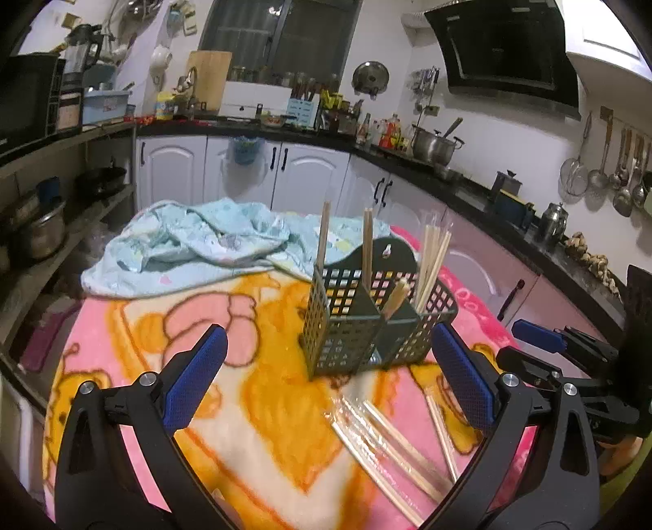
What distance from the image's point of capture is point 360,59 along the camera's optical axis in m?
1.49

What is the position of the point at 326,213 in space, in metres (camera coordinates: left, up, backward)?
(-0.001, 0.047, -0.250)

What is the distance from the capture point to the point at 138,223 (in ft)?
1.43

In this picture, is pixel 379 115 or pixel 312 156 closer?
pixel 312 156

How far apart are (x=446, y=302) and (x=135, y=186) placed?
4.928 ft

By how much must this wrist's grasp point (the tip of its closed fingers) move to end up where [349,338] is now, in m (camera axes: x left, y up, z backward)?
(-0.025, -0.048, -0.124)

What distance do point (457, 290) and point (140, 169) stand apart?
5.026 ft

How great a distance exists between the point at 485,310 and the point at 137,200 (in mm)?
1649

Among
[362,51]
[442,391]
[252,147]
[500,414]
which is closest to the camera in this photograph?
[500,414]

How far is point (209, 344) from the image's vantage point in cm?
9.3

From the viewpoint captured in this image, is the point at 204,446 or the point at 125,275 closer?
the point at 204,446

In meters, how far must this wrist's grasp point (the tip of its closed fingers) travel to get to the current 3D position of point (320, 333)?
0.12

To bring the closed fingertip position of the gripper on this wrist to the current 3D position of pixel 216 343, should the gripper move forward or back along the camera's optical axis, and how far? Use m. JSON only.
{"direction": "back", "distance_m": 0.032}

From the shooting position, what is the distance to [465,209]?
2.128 ft

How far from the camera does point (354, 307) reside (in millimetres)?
316

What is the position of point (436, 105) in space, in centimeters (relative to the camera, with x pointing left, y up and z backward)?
(-77.0, 107.8, -139.5)

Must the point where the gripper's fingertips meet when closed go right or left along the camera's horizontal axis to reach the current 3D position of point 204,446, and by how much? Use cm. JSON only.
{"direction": "left", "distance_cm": 11.9}

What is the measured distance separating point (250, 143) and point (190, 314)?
3.310 ft

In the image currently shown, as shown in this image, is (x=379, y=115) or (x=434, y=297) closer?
(x=434, y=297)

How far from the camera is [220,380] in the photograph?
0.810 ft

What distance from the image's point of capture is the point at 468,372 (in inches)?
3.02

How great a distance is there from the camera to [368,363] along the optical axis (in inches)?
11.87

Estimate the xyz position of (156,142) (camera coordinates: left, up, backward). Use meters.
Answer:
(0.899, 0.621, -1.004)

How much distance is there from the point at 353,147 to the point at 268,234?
110.0 centimetres

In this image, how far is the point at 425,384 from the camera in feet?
0.99

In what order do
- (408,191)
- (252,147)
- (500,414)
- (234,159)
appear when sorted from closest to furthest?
(500,414)
(408,191)
(252,147)
(234,159)

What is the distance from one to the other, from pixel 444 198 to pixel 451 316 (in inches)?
22.67
